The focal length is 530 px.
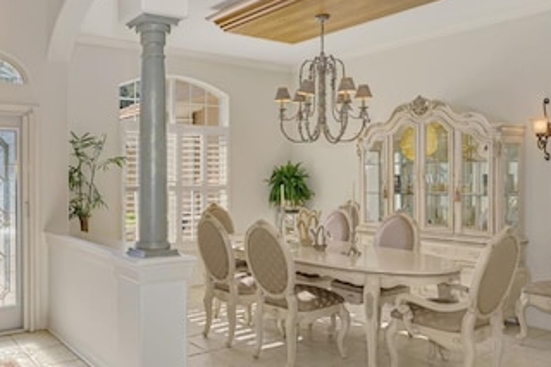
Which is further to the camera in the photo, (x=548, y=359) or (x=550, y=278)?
(x=550, y=278)

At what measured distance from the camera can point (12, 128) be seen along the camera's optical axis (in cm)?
445

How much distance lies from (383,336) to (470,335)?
1.41 meters

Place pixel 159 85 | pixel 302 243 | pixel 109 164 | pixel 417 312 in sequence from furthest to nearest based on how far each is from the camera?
pixel 109 164
pixel 302 243
pixel 417 312
pixel 159 85

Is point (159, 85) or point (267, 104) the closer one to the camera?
point (159, 85)

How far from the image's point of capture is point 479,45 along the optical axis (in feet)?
18.9

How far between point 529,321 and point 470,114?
2.04 meters

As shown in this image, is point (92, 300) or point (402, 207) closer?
point (92, 300)

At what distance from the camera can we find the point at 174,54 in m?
6.46

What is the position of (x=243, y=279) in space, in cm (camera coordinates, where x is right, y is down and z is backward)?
(-30, 83, -457)

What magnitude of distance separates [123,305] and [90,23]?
335 cm

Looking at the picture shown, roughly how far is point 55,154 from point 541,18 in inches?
183

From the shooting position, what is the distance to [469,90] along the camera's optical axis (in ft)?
19.2

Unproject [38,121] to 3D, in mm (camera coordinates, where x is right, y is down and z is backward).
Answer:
(-2147, -562, -4517)

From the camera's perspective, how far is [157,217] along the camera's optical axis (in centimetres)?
320

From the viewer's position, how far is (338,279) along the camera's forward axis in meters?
4.38

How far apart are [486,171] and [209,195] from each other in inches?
127

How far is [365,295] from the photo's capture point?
3979mm

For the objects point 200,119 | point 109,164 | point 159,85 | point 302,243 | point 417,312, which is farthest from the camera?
point 200,119

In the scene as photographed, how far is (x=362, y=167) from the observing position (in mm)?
6300

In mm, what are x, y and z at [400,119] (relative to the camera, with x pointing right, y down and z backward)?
(1286, -682, -5959)

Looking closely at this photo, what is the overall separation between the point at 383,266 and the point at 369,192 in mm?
2337

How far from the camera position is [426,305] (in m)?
3.72
